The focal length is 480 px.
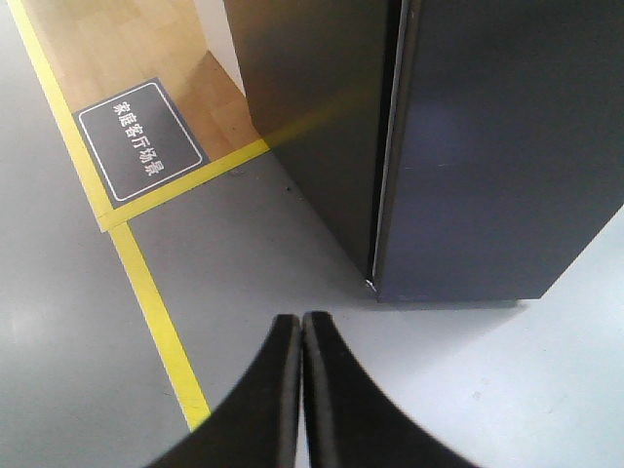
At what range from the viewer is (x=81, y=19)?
1648mm

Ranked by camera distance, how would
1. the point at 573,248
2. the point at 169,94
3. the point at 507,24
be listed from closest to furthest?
the point at 507,24, the point at 573,248, the point at 169,94

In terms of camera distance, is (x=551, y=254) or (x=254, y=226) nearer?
(x=551, y=254)

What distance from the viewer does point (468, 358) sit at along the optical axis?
1.037 meters

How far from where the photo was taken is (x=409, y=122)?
59.1 centimetres

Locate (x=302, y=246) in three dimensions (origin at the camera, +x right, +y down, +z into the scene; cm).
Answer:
(1.1, 7.6, 118.8)

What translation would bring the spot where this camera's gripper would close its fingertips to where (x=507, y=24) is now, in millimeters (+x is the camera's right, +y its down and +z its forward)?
(213, -225, 368)

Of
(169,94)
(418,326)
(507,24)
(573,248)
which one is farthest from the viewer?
(169,94)

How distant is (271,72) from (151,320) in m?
0.638

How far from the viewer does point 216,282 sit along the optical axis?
45.95 inches

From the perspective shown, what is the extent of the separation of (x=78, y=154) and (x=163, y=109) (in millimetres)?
274

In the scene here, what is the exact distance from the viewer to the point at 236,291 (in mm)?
1151

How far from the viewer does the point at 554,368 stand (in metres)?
1.013

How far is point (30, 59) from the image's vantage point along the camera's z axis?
158.1 cm

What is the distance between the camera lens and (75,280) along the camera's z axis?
1205 millimetres

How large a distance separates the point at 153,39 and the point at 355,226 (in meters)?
1.031

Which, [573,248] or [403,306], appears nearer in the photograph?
[573,248]

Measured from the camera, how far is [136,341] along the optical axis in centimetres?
111.7

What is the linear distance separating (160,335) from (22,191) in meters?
0.609

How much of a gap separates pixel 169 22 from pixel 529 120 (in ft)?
4.381

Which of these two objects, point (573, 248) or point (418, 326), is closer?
point (573, 248)

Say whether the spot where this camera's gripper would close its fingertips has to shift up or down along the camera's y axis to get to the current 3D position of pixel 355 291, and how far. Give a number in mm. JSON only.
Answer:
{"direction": "down", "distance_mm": 147}

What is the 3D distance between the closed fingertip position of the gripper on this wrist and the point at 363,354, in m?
0.991

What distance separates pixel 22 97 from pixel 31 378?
88.7 cm

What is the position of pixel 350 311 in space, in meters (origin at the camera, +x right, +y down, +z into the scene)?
(0.120, 0.221, 1.104)

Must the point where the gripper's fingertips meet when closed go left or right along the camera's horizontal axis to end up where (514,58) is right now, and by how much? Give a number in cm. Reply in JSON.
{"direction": "right", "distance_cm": 23.7}

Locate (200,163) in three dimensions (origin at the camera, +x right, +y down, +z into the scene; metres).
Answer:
(-0.273, -0.147, 1.333)
